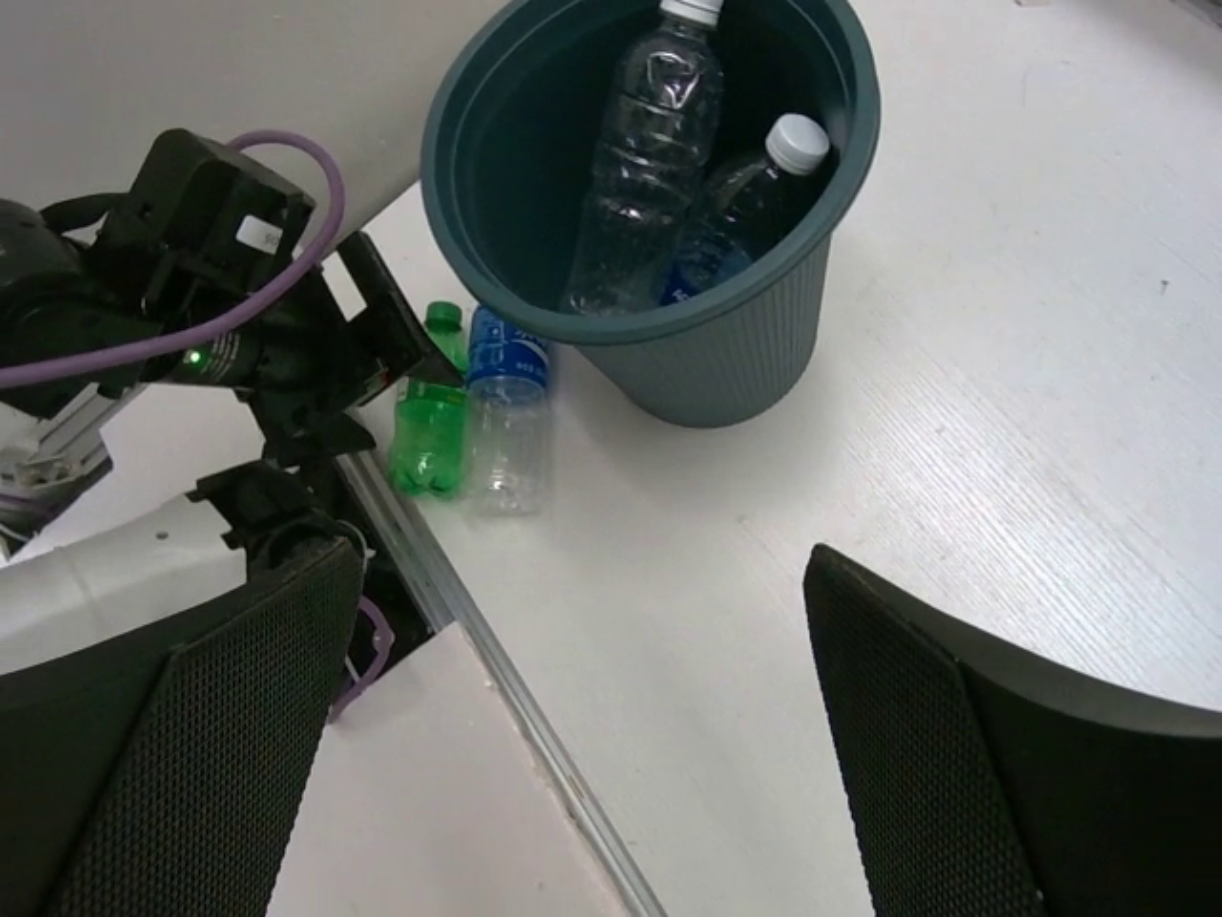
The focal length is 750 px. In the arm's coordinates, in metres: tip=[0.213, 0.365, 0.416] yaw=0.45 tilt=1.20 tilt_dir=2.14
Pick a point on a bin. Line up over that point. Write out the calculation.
Bin: pixel (707, 362)
Where the gripper would land: (769, 655)
Offset right in the image ≈ -0.011 m
Offset up in the image ≈ 0.150 m
Image right, in the arm's axes = (cos(yaw), sin(yaw)) = (cos(0.45), sin(0.45)) = (0.900, 0.435)
Image up, in the arm's axes = (-sin(yaw), cos(yaw)) = (-0.435, 0.900)
Move = offset right · image right + offset up · image up = -0.011 · (0.900, 0.435) + 0.150 · (-0.435, 0.900) = (-0.075, 0.130) m
Target = tip + move = (0.213, 0.365) + (-0.075, 0.130) = (0.138, 0.495) m
Distance to move = √((-0.075)² + 0.130²) = 0.150 m
Already lined up (within 0.02 m)? 0.150 ≥ 0.02, so no
